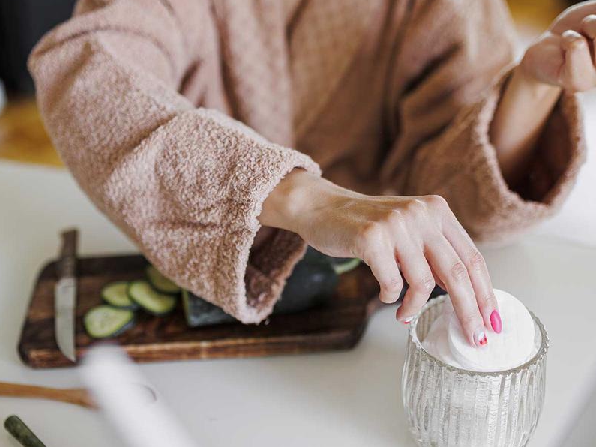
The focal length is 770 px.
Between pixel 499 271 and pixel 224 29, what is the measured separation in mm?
393

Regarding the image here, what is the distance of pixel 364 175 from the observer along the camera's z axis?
3.17 feet

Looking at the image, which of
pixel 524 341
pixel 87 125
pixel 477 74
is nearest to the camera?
pixel 524 341

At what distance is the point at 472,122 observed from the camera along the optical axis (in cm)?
73

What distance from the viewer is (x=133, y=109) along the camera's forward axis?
65 centimetres

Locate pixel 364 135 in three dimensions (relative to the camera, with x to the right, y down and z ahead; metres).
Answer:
(0.08, -0.11, 0.94)

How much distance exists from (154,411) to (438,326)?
25cm

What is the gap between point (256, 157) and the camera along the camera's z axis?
583mm

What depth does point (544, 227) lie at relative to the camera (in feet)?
6.70

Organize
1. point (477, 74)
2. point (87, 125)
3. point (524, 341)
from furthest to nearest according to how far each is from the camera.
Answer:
point (477, 74)
point (87, 125)
point (524, 341)

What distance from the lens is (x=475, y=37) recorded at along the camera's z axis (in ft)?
2.70

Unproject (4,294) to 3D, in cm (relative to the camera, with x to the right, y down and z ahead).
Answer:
(-30, 7, 79)

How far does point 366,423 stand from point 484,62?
1.39 feet

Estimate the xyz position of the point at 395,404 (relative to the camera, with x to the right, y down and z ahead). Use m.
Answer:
(0.08, 0.15, 0.63)

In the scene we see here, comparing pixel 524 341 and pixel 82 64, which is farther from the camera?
pixel 82 64

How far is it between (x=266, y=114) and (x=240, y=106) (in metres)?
0.03

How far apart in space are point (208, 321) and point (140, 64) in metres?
0.25

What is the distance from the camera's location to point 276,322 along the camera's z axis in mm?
709

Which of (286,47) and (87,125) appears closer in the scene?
(87,125)

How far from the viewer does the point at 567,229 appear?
204 cm

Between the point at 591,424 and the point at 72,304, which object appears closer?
the point at 591,424

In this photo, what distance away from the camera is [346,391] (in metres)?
0.65

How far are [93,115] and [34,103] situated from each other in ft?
7.29
